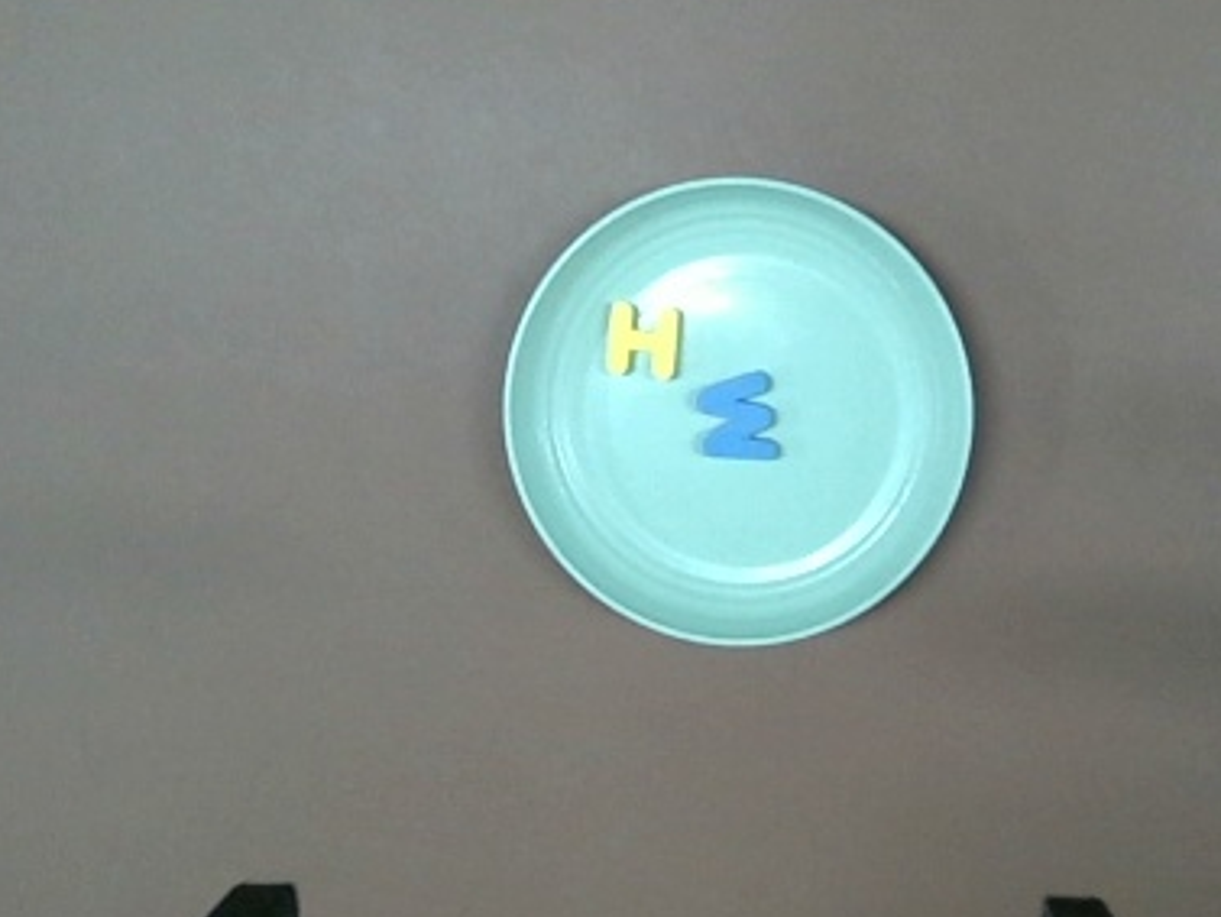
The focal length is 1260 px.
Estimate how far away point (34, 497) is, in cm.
59.5
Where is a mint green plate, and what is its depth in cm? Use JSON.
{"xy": [753, 494], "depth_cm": 55.7}
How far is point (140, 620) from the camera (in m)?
0.601
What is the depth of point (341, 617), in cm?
59.1
